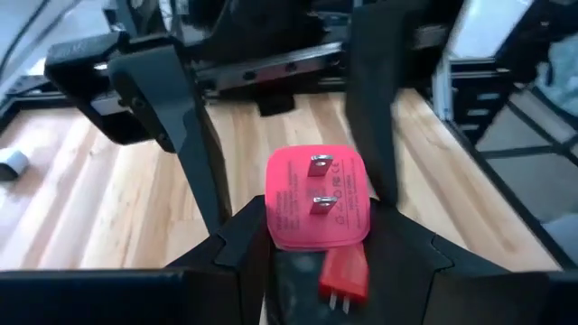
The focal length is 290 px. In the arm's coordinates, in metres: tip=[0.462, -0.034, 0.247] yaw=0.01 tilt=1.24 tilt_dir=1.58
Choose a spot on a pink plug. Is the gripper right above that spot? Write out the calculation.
Pink plug: at (318, 199)
Going straight down, the gripper lands at: (317, 215)
Offset right in the picture ≈ -0.002 m
Offset up in the picture ≈ -0.010 m (measured parallel to the ground, though from here the point appears above the landing spot)
Picture right, in the arm's axes = (cos(yaw), sin(yaw)) = (cos(0.01), sin(0.01)) = (1.000, 0.010)
Picture up, in the arm's axes = (-sin(yaw), cos(yaw)) = (-0.010, 1.000)
Move = offset right × picture right + offset up × picture up = -0.002 × (1.000, 0.010) + (-0.010) × (-0.010, 1.000) = (-0.002, -0.010) m
Goal = tip + move = (0.462, -0.034) + (-0.002, -0.010) = (0.460, -0.044) m
Length of the move = √((-0.002)² + (-0.010)²) = 0.010 m
Lined up (within 0.02 m)? 0.010 < 0.02, so yes
